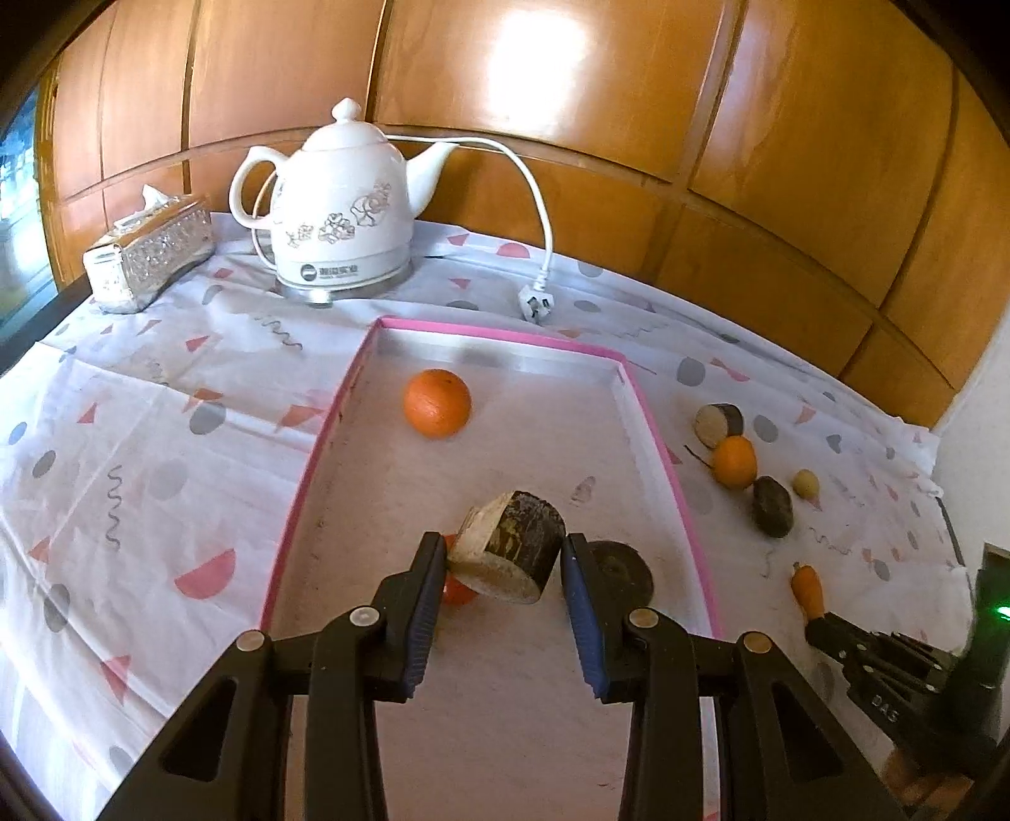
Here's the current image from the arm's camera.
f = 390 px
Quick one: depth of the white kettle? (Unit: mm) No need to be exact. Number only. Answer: 267
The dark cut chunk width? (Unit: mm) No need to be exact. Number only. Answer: 30
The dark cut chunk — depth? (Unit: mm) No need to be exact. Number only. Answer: 105
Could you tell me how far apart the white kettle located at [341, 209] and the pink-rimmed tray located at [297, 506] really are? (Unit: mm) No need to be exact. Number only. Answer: 258
